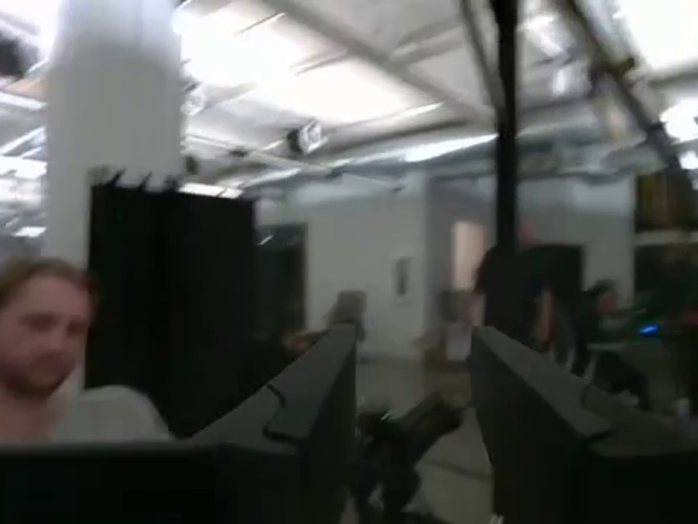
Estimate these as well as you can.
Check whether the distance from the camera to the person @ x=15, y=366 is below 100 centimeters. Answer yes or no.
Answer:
Yes
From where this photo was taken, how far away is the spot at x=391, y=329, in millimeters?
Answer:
4356 millimeters
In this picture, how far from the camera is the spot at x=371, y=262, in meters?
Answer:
4.428 meters
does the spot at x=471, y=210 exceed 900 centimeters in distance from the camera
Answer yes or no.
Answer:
No
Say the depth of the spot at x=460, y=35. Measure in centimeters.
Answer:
297.8 centimeters
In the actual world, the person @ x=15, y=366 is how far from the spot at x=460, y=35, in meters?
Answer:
3.040 meters
